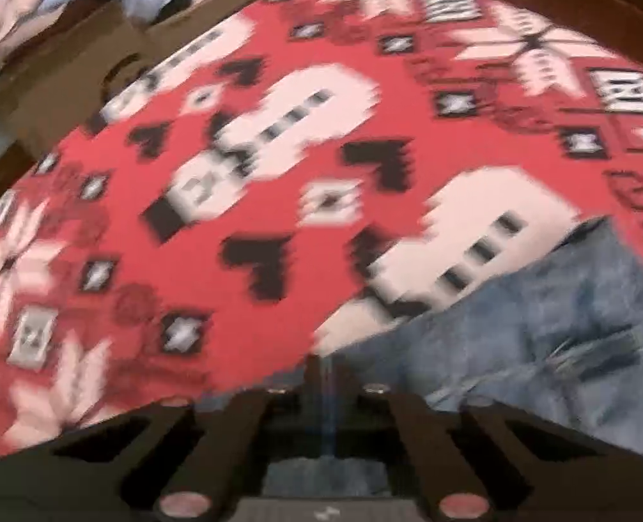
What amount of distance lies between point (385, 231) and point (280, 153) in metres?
0.079

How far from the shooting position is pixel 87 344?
22.1 centimetres

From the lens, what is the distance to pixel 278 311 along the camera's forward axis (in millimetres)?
206

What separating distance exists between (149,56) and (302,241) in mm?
1141

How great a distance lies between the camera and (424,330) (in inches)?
6.45

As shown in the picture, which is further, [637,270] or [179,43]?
[179,43]

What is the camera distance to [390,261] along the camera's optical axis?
206 mm

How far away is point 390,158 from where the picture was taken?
235 millimetres

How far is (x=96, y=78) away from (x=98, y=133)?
95.2cm

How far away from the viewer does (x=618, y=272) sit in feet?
0.504

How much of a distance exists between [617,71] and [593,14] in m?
1.150

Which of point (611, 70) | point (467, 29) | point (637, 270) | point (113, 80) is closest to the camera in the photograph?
point (637, 270)

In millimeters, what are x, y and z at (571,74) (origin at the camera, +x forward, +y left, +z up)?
(237, -146, 109)

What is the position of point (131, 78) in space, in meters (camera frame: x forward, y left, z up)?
(1.138, 0.508, 0.484)

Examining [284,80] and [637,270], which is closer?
[637,270]

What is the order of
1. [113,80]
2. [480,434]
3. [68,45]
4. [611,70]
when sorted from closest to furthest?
[480,434]
[611,70]
[68,45]
[113,80]

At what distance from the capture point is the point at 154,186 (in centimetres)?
26.5

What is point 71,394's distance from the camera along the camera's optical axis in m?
0.208

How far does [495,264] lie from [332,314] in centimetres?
7.2

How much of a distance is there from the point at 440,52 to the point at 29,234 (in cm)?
29.1

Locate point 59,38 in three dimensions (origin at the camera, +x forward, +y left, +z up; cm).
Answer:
(93.3, 63.2, 53.0)

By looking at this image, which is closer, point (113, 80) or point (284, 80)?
point (284, 80)

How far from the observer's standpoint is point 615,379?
13.9 cm
